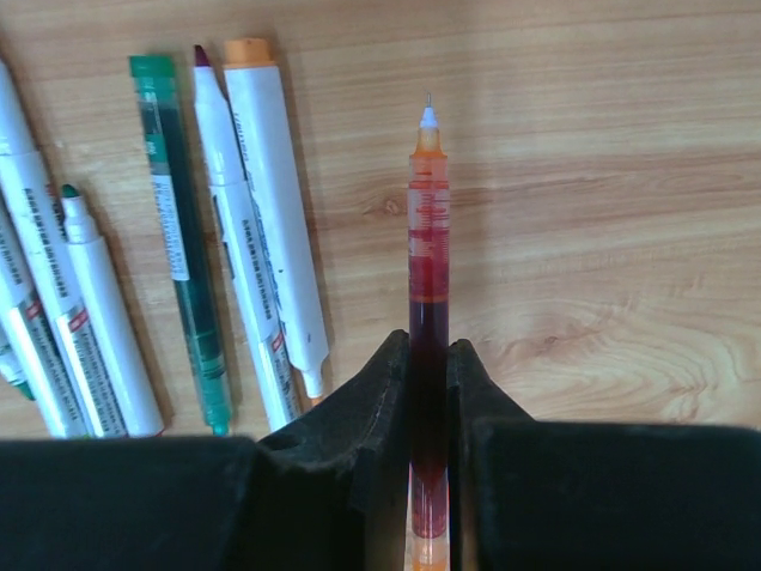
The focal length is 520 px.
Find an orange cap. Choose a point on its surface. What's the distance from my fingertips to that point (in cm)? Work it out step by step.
Where the fingertips would meet: at (431, 343), depth ≈ 14.9 cm
Orange cap: at (247, 50), depth ≈ 12.5 cm
Ahead = object depth - fingertip depth = 12.5 - 14.9 = -2.4 cm
Right of the fingertips ≈ -4.5 cm
Down from the fingertips ≈ -7.5 cm
Distance = √(ahead² + right² + down²) = √((-2.4)² + (-4.5)² + (-7.5)²) = 9.1 cm
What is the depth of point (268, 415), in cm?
16.7
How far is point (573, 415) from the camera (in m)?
0.191
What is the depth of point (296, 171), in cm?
14.0
